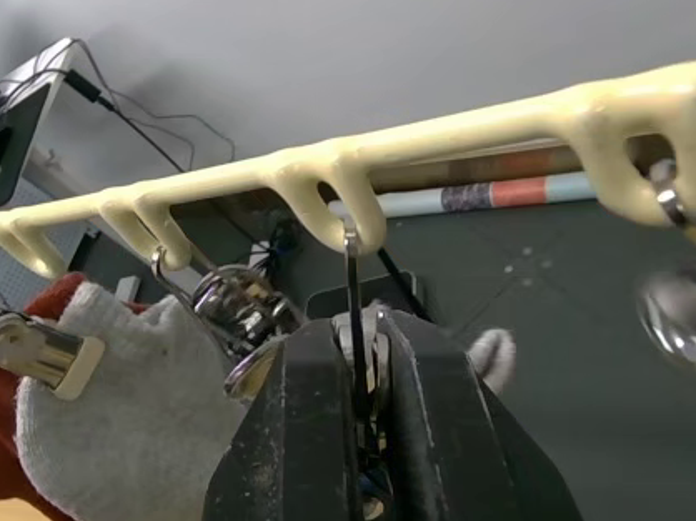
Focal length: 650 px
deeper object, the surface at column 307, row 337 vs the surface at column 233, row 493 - the surface at column 307, row 337
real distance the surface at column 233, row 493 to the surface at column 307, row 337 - 2.8 cm
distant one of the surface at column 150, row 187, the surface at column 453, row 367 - the surface at column 150, row 187
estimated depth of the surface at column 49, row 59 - 106.1 cm
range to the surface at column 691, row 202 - 8.2 cm
